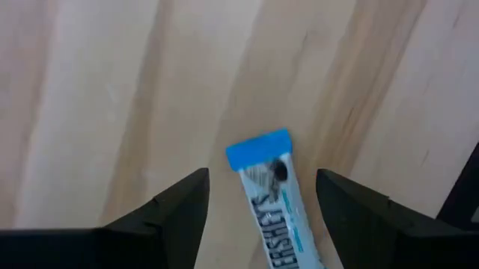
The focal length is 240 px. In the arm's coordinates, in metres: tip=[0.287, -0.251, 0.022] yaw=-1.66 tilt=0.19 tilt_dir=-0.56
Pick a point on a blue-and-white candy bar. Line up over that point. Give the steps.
Blue-and-white candy bar: pixel (271, 198)
Where the gripper would land: (259, 169)
Offset right in the picture ≈ 0.005 m
Offset up in the picture ≈ -0.016 m
Picture right, in the arm's axes = (cos(yaw), sin(yaw)) = (cos(-1.66), sin(-1.66)) = (-0.089, -0.996)
Picture up, in the arm's axes = (-sin(yaw), cos(yaw)) = (0.996, -0.089)
Move = offset right * picture right + offset up * picture up = 0.005 * (-0.089, -0.996) + (-0.016) * (0.996, -0.089) = (-0.016, -0.004) m
Target = tip + move = (0.287, -0.251) + (-0.016, -0.004) = (0.271, -0.255) m
Length of the move = sqrt((-0.016)^2 + (-0.004)^2) = 0.016 m
Lined up to begin with (within 0.02 m)? 0.016 < 0.02, so yes
